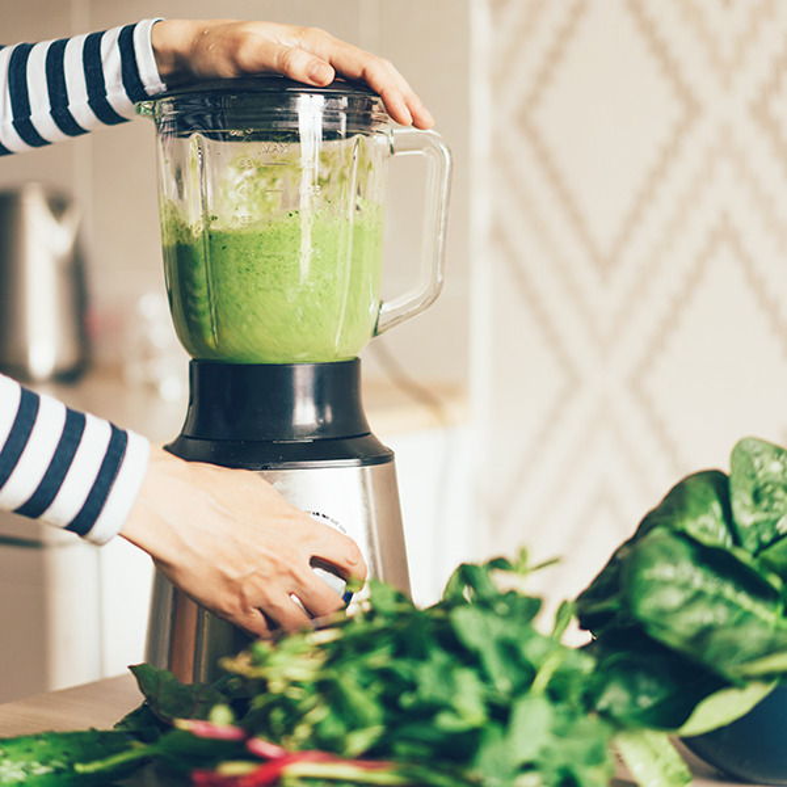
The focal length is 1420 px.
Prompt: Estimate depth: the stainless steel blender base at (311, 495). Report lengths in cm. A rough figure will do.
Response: around 86 centimeters

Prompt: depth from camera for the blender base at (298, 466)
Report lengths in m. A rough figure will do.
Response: around 0.85 meters

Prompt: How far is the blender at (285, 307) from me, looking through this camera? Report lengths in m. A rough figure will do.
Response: around 0.89 meters

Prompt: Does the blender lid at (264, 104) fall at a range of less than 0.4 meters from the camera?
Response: no

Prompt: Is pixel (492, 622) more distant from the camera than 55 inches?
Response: no

